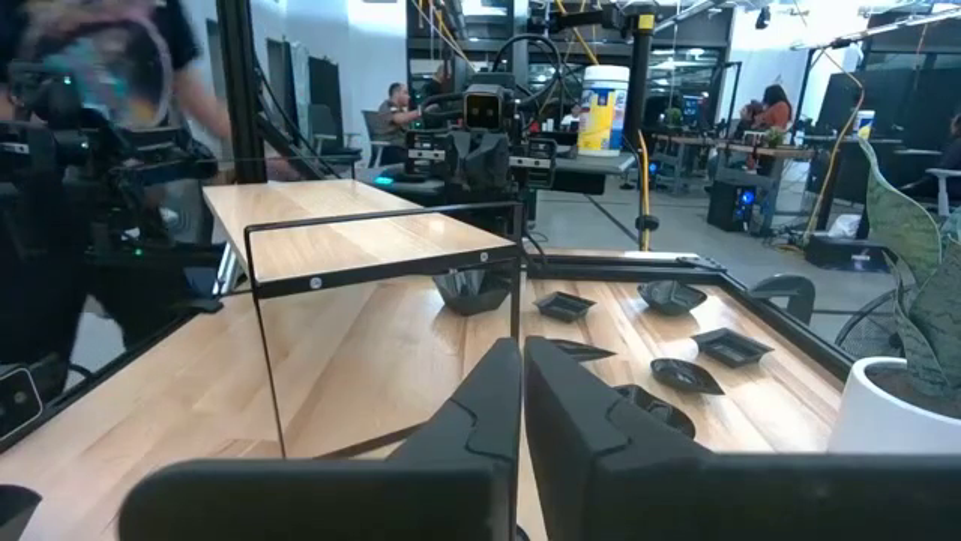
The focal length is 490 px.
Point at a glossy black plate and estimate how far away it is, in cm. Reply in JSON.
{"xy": [562, 307], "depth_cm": 63.3}
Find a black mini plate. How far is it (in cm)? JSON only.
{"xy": [679, 374], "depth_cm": 47.0}
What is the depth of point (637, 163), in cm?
135.9
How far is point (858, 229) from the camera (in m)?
3.969
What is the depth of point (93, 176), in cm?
72.2
